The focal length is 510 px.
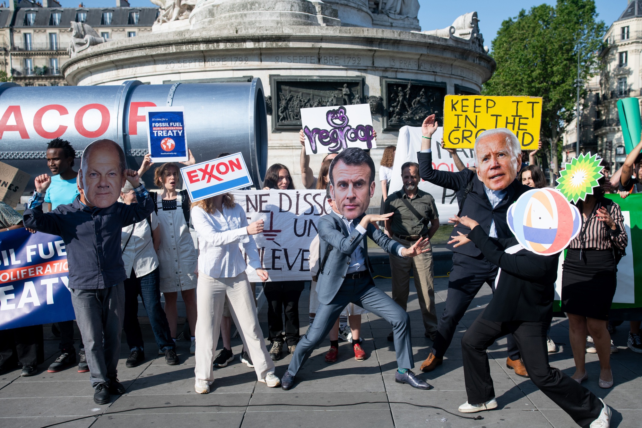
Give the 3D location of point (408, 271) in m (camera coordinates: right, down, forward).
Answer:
(0.91, 0.60, 5.27)

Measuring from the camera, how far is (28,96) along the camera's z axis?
6.29 m

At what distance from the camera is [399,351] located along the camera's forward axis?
4102mm

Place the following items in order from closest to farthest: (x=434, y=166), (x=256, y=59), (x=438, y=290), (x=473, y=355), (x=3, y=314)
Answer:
(x=473, y=355)
(x=3, y=314)
(x=438, y=290)
(x=434, y=166)
(x=256, y=59)

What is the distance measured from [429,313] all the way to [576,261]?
1600mm

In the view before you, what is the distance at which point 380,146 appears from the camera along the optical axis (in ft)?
38.5

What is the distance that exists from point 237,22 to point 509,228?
388 inches

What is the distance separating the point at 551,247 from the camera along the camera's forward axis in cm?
317

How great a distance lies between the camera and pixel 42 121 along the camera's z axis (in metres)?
6.17

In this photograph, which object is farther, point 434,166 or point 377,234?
point 434,166

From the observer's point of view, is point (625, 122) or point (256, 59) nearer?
point (625, 122)

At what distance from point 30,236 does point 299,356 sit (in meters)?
2.78

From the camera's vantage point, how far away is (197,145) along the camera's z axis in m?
6.43

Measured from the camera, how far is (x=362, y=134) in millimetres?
6633

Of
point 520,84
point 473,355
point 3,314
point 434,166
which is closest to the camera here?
point 473,355

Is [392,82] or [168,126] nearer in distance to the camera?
[168,126]

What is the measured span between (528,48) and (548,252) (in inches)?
1755

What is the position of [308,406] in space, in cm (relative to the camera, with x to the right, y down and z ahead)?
(-9, 144, 377)

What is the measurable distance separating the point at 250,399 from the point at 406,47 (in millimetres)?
9826

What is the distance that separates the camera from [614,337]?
530 centimetres

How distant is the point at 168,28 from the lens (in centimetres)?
1430

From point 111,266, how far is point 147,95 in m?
3.16

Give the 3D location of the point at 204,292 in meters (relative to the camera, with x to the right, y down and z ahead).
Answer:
(-0.96, 0.65, 4.16)
